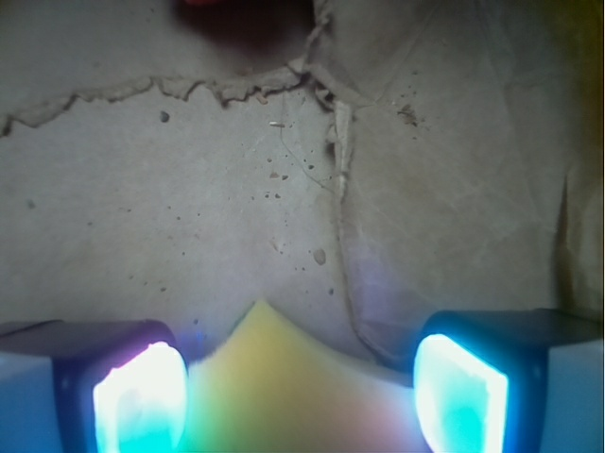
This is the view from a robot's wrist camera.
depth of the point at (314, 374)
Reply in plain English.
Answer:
Looks like 0.076 meters.
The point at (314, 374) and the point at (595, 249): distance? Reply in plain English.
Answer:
Somewhere around 0.076 meters.
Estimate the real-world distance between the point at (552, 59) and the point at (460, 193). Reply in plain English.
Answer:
0.046 meters or so.
